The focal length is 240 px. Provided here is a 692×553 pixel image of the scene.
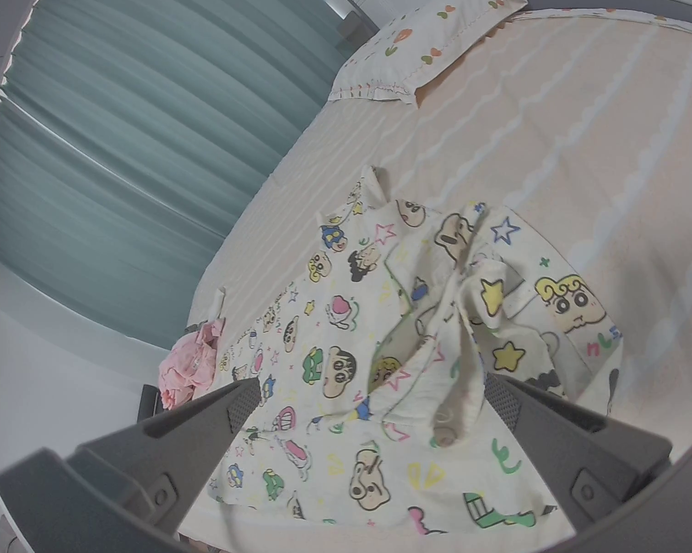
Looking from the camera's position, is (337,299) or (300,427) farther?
(337,299)

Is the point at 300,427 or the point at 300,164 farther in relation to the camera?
the point at 300,164

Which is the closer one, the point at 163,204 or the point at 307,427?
the point at 307,427

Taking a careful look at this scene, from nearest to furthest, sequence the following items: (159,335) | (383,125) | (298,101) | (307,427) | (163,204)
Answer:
1. (307,427)
2. (383,125)
3. (298,101)
4. (163,204)
5. (159,335)

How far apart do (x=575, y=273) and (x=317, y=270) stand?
301 mm

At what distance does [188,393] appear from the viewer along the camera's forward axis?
2.207 feet

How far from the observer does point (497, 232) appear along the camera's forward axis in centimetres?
16.6

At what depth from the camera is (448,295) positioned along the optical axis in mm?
184

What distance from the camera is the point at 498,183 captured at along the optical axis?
0.620ft

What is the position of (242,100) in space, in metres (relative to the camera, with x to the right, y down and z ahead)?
(-0.638, -1.033, 1.143)

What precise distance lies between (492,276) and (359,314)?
155 mm

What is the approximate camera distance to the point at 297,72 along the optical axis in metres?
1.125

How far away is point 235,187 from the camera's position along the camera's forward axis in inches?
57.83

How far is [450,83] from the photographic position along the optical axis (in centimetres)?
31.3

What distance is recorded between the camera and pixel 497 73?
0.779 feet

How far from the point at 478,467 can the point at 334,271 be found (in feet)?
0.876

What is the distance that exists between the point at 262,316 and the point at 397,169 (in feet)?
1.147

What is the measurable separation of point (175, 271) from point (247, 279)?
155.1cm

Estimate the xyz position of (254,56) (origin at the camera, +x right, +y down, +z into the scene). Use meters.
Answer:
(-0.558, -1.244, 0.997)

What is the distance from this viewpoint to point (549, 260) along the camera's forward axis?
5.20 inches

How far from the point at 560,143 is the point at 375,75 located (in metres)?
0.466

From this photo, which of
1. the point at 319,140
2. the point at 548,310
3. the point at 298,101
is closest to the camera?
the point at 548,310

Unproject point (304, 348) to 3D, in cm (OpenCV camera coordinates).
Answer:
(-5.8, 9.9, 31.8)
